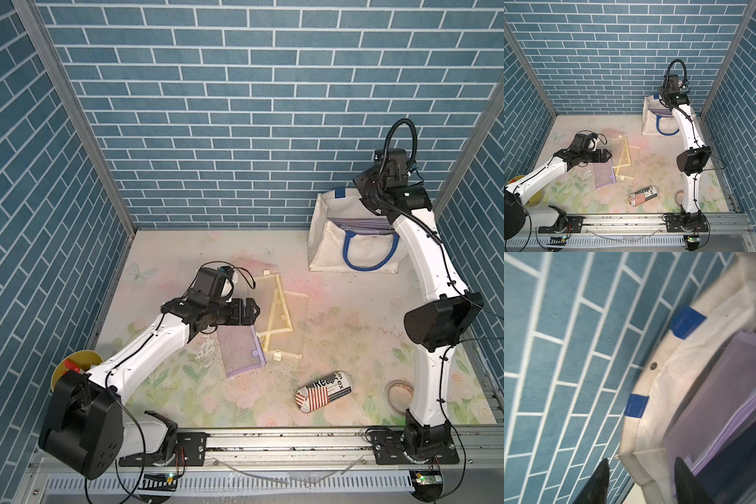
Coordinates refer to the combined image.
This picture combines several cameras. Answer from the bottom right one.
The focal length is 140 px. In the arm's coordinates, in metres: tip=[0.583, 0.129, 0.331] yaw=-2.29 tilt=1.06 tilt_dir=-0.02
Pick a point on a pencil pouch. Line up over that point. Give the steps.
Pencil pouch: pixel (718, 394)
Going straight down, the gripper lands at: (715, 446)
Gap right in the picture ≈ 0.002 m
Gap up in the picture ≈ 0.063 m
Picture right, in the arm's axes = (cos(yaw), sin(yaw)) = (cos(-2.29), sin(-2.29)) = (-0.659, -0.752)
Picture up, in the arm's axes = (-sin(yaw), cos(yaw)) = (0.752, -0.659)
Move = gap right · picture right + gap up · picture up = 0.002 · (-0.659, -0.752) + 0.063 · (0.752, -0.659) = (0.046, -0.043) m
Goal = tip + move = (0.583, 0.129) + (0.046, -0.043) = (0.629, 0.086) m
Length of the move = √(0.046² + (-0.043)²) = 0.063 m
Lined up before the move (within 0.02 m)? 0.063 ≥ 0.02, so no
